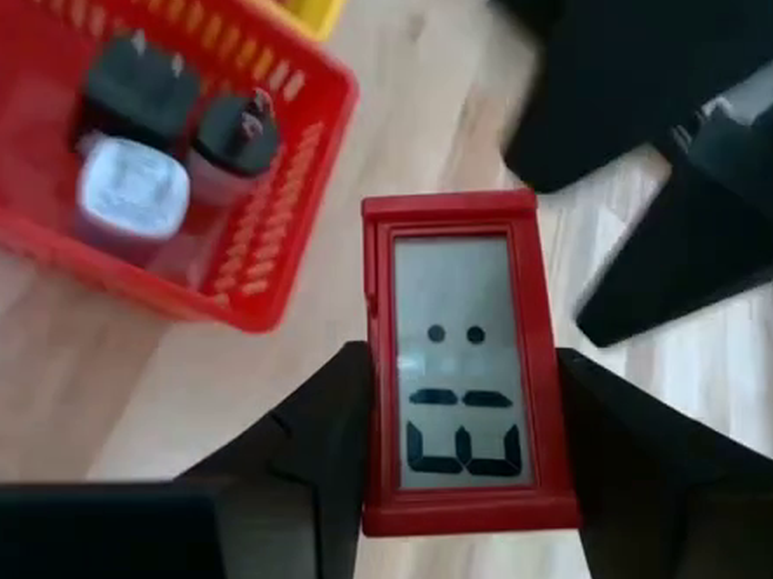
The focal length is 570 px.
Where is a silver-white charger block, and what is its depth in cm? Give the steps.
Position in the image: (127, 193)
Edges: (120, 244), (145, 145)
Apparent size = sqrt((145 - 120)**2 + (244 - 145)**2) = 102 px
Physical size ~ 3.3 cm
Depth = focal length * physical size / apparent size = 570 * 3.3 / 102 = 18.4 cm
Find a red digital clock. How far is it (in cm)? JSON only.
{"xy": [469, 362], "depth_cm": 9.4}
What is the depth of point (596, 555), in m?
0.082
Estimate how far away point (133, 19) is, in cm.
20.7
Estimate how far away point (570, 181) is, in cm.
7.2
